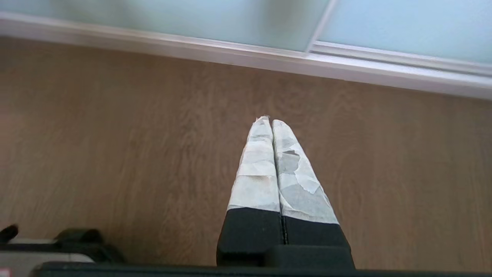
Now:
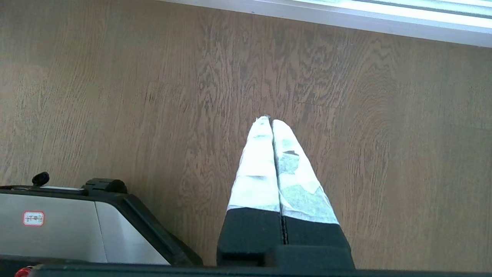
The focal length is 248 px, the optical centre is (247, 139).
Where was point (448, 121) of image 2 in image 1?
[413, 157]
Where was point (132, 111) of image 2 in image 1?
[113, 157]
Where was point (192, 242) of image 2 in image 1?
out of view
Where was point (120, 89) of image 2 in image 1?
[101, 135]
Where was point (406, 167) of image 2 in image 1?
[381, 202]
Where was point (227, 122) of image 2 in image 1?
[208, 165]
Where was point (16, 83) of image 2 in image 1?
out of view
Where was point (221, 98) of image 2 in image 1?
[202, 142]
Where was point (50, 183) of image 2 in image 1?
[19, 236]
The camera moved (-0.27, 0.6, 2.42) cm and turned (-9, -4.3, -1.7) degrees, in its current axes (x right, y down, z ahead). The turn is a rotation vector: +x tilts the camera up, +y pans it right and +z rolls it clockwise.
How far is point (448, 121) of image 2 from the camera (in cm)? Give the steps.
Same point in image 1: (413, 157)
Lens distortion: small
Without the rotation = (413, 157) rotated by (9, 4.3, 1.7) degrees = (441, 123)
Shift in x = 441 - 448 = -7 px, too small to triangulate
Depth ≈ 68.0 cm
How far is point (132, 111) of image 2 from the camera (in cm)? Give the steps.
Same point in image 1: (113, 157)
Lens distortion: small
Without the rotation = (113, 157) rotated by (9, 4.3, 1.7) degrees = (136, 114)
Shift in x = 136 - 132 = 4 px, too small to triangulate
Depth ≈ 66.9 cm
